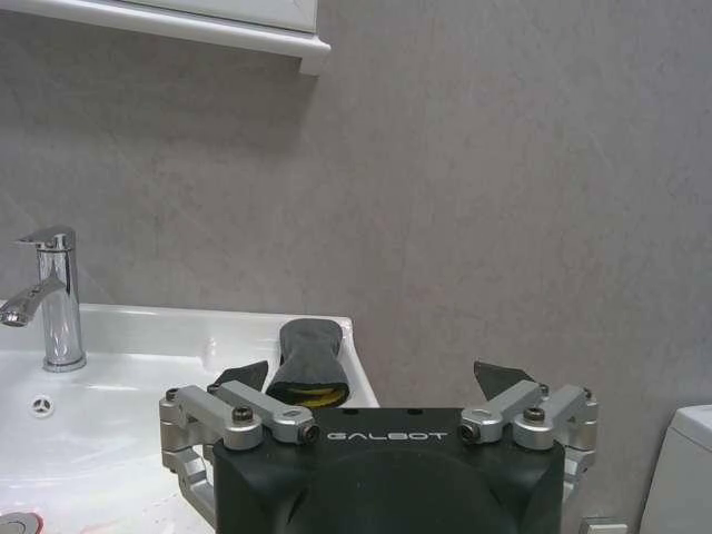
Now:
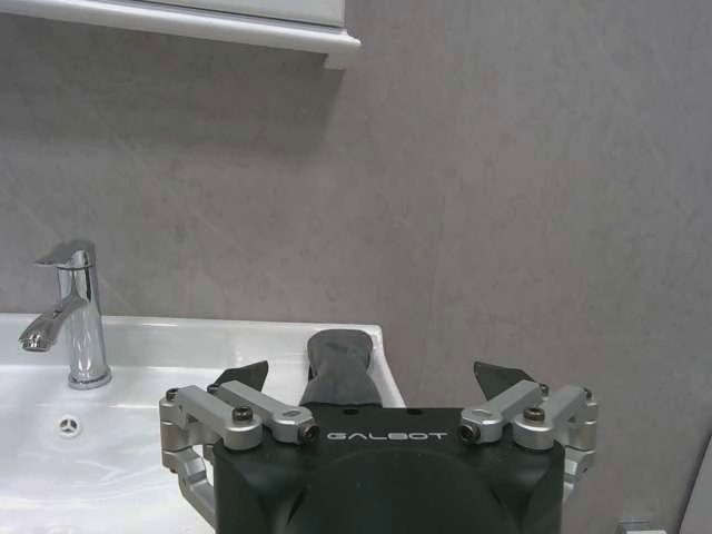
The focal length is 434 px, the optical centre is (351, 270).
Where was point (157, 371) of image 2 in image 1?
[132, 357]
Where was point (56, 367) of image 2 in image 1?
[31, 353]
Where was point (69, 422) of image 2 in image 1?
[42, 402]
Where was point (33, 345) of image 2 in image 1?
[11, 318]
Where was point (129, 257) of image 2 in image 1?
[108, 246]
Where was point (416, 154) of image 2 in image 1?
[385, 155]
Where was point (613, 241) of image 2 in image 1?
[570, 242]
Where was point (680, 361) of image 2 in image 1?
[635, 357]
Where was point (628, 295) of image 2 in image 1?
[585, 293]
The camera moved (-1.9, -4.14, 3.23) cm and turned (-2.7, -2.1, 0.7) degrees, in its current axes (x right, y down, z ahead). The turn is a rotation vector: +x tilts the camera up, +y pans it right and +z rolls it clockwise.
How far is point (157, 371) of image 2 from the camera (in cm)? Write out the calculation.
In image 1: (132, 357)
Lens distortion: small
Without the rotation = (132, 357) rotated by (2.7, 2.1, -0.7) degrees = (154, 337)
Shift in y = 337 - 371 = -34 px
Pixels from centre = 337 - 270 = 67 px
Depth = (focal length * move down - pixels from centre * move ahead) / shift = (434 * (-4.14) - 67 * 3.23) / (-34) = (-1796.76 - 216.41) / (-34) = -2013.17 / (-34) = 59.2 cm
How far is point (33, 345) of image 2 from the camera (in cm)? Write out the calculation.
In image 1: (11, 318)
Lens distortion: small
Without the rotation = (11, 318) rotated by (2.7, 2.1, -0.7) degrees = (38, 300)
Shift in y = 300 - 345 = -45 px
Pixels from centre = 300 - 270 = 30 px
Depth = (focal length * move down - pixels from centre * move ahead) / shift = (434 * (-4.14) - 30 * 3.23) / (-45) = (-1796.76 - 96.9) / (-45) = -1893.66 / (-45) = 42.1 cm
